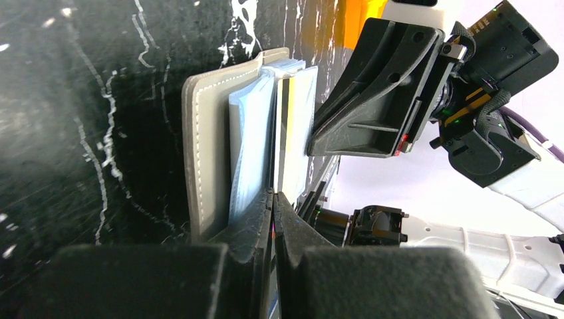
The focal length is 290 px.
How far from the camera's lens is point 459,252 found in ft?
0.110

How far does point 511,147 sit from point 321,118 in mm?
205

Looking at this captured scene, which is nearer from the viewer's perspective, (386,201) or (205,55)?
(205,55)

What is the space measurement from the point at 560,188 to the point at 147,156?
1.268 feet

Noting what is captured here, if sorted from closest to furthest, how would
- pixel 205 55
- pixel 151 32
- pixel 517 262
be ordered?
pixel 151 32 → pixel 205 55 → pixel 517 262

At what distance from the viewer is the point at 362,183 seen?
0.751 meters

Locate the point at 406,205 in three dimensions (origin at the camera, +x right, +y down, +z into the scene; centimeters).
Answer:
(32.8, 11.0, 72.7)

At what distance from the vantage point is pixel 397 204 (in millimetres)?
735

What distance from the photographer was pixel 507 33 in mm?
231

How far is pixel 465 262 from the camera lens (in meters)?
0.032

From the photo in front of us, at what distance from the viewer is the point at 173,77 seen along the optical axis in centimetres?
10.9

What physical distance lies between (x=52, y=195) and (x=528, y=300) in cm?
52.9

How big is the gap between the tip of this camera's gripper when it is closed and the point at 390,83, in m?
0.124

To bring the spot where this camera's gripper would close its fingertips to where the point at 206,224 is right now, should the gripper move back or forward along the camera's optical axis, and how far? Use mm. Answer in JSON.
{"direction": "back", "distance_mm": 43}

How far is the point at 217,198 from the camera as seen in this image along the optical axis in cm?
11.1

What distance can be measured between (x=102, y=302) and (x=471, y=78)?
31.8 centimetres

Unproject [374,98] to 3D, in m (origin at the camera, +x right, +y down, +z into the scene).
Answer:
(0.069, -0.046, 0.203)

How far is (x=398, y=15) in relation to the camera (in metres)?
0.223

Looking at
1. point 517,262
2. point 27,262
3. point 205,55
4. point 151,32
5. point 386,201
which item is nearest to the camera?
point 27,262

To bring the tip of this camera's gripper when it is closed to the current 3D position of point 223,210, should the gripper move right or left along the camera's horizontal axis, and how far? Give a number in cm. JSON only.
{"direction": "left", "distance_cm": 2.0}

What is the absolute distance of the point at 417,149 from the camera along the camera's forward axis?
66.3 centimetres

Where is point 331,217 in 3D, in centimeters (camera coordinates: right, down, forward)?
(9.1, 9.2, 48.0)

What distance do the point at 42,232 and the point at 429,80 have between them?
24.9 cm

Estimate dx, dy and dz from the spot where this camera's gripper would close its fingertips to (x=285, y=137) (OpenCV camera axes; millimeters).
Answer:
(7, -31, 4)

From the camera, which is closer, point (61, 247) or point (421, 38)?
point (61, 247)

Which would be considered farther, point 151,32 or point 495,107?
point 495,107

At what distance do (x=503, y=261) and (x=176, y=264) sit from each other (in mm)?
475
